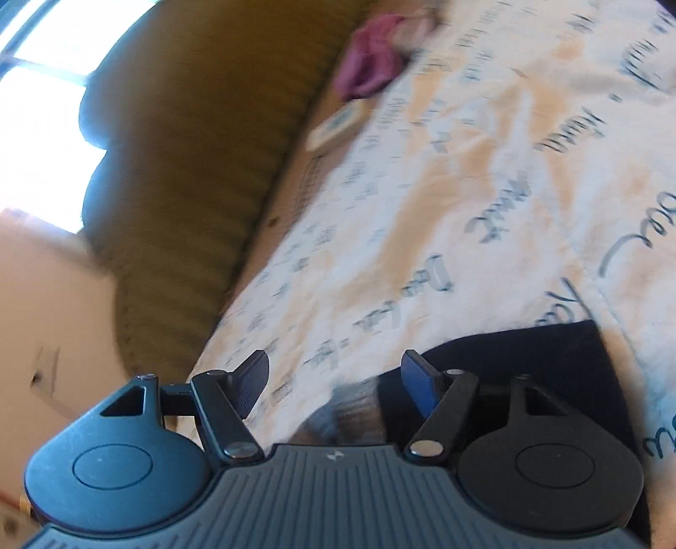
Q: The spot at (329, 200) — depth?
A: 343 mm
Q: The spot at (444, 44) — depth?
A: 236 mm
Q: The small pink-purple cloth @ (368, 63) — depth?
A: 491 mm
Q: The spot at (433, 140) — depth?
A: 199 mm
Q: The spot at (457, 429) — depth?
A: 62 mm
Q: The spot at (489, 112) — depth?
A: 157 mm
